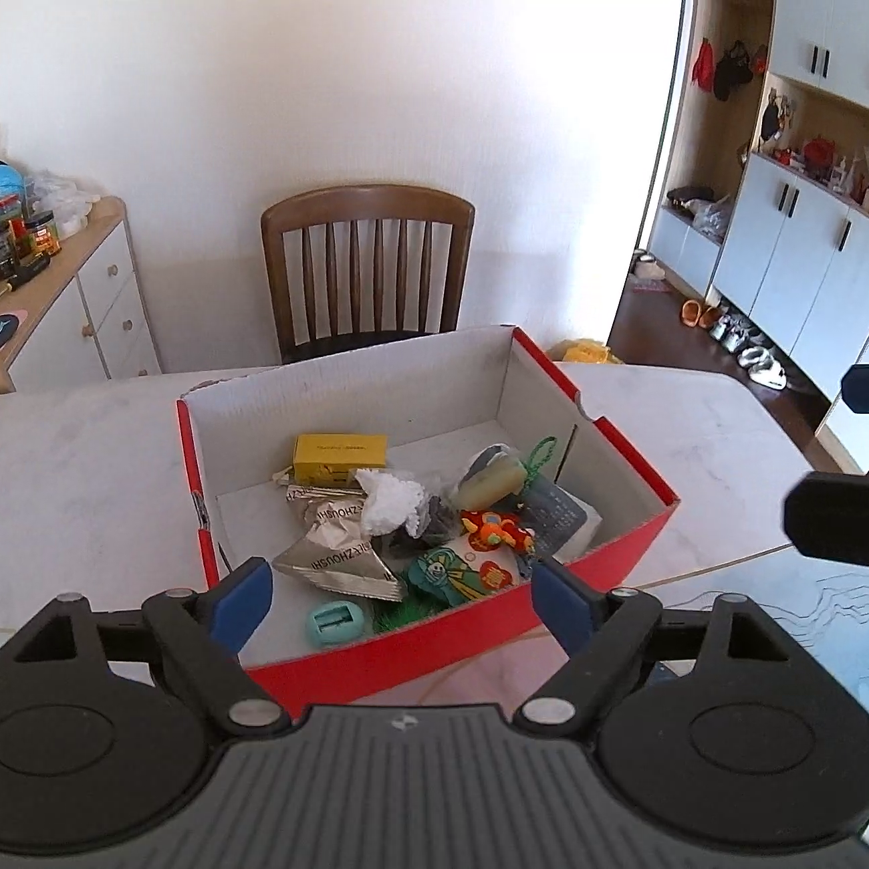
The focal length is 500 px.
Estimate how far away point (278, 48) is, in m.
0.74
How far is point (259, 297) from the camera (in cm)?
114.9
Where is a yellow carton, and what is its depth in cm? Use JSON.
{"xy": [340, 458], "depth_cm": 37.5}
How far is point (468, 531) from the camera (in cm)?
34.4
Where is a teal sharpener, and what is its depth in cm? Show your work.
Position in the image: (335, 622)
Edges: (307, 630), (368, 616)
Apparent size = √((368 − 307)² + (630 − 616)²) = 63 px
Physical size ≈ 4.1 cm
Distance from the camera = focal length × physical size / apparent size = 500 × 4.1 / 63 = 32.5 cm
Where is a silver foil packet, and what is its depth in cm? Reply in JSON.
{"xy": [335, 558], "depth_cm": 32.6}
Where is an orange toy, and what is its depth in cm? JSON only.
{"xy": [494, 527], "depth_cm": 32.6}
